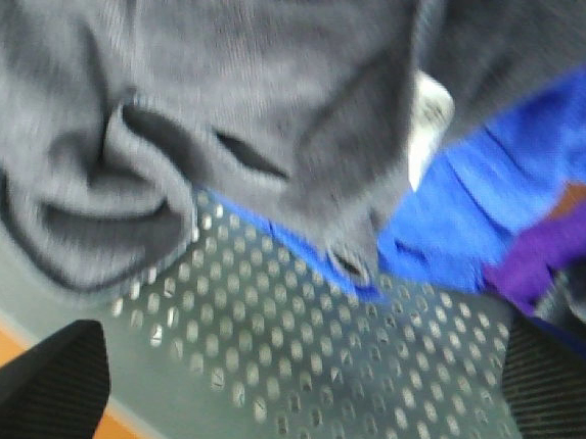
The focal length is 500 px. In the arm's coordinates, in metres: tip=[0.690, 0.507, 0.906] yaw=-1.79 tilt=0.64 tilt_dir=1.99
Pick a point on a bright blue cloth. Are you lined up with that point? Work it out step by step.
Bright blue cloth: at (493, 204)
Spot straight below the gripper: (445, 153)
Error right in the image: about 0.022 m
Error up in the image: about -0.019 m
Image right, in the arm's axes = (cos(yaw), sin(yaw)) = (cos(-1.79), sin(-1.79)) = (-0.217, -0.976)
Image up, in the arm's axes = (-sin(yaw), cos(yaw)) = (0.976, -0.217)
Move = error right * image right + error up * image up = 0.022 * (-0.217, -0.976) + (-0.019) * (0.976, -0.217) = (-0.023, -0.017) m
New position = tip + move = (0.690, 0.507) + (-0.023, -0.017) = (0.667, 0.490) m
Length of the move = sqrt((-0.023)^2 + (-0.017)^2) = 0.029 m
Lined up (within 0.02 m)? 0.029 >= 0.02, so no
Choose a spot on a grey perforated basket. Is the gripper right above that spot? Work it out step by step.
Grey perforated basket: at (319, 357)
Spot straight below the gripper: (445, 153)
Error right in the image: about -0.022 m
Error up in the image: about -0.087 m
Image right, in the arm's axes = (cos(yaw), sin(yaw)) = (cos(-1.79), sin(-1.79)) = (-0.217, -0.976)
Image up, in the arm's axes = (-sin(yaw), cos(yaw)) = (0.976, -0.217)
Move = error right * image right + error up * image up = -0.022 * (-0.217, -0.976) + (-0.087) * (0.976, -0.217) = (-0.080, 0.040) m
New position = tip + move = (0.690, 0.507) + (-0.080, 0.040) = (0.610, 0.547) m
Length of the move = sqrt((-0.080)^2 + 0.040^2) = 0.089 m
Lined up (within 0.02 m)? 0.089 >= 0.02, so no
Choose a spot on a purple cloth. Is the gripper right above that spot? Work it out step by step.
Purple cloth: at (554, 250)
Spot straight below the gripper: (445, 153)
Error right in the image: about 0.051 m
Error up in the image: about -0.054 m
Image right, in the arm's axes = (cos(yaw), sin(yaw)) = (cos(-1.79), sin(-1.79)) = (-0.217, -0.976)
Image up, in the arm's axes = (-sin(yaw), cos(yaw)) = (0.976, -0.217)
Move = error right * image right + error up * image up = 0.051 * (-0.217, -0.976) + (-0.054) * (0.976, -0.217) = (-0.064, -0.038) m
New position = tip + move = (0.690, 0.507) + (-0.064, -0.038) = (0.626, 0.469) m
Length of the move = sqrt((-0.064)^2 + (-0.038)^2) = 0.074 m
Lined up (within 0.02 m)? 0.074 >= 0.02, so no
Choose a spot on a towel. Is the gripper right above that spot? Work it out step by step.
Towel: at (238, 113)
Spot straight below the gripper: (445, 153)
Error right in the image: about -0.078 m
Error up in the image: about 0.002 m
Image right, in the arm's axes = (cos(yaw), sin(yaw)) = (cos(-1.79), sin(-1.79)) = (-0.217, -0.976)
Image up, in the arm's axes = (-sin(yaw), cos(yaw)) = (0.976, -0.217)
Move = error right * image right + error up * image up = -0.078 * (-0.217, -0.976) + 0.002 * (0.976, -0.217) = (0.019, 0.076) m
New position = tip + move = (0.690, 0.507) + (0.019, 0.076) = (0.709, 0.583) m
Length of the move = sqrt(0.019^2 + 0.076^2) = 0.078 m
Lined up (within 0.02 m)? 0.078 >= 0.02, so no
